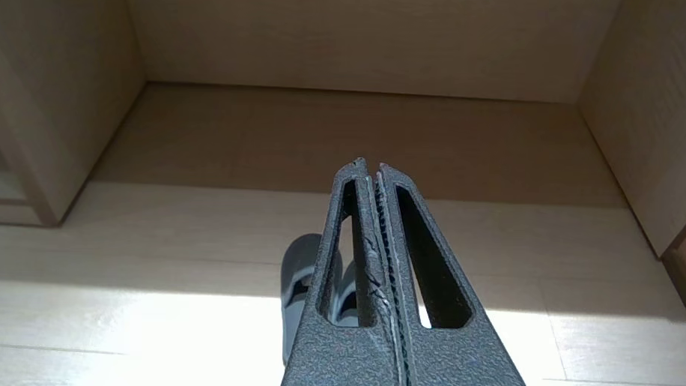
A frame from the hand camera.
[request] The surface at (246, 136) is how far from the camera in cm? Leave out the unit.
[reply] 115
[request] The surface at (451, 25) is how far from the camera in cm? Leave out the unit.
[reply] 116
[request] The surface at (580, 112) is how far from the camera in cm? Leave out the unit.
[reply] 125
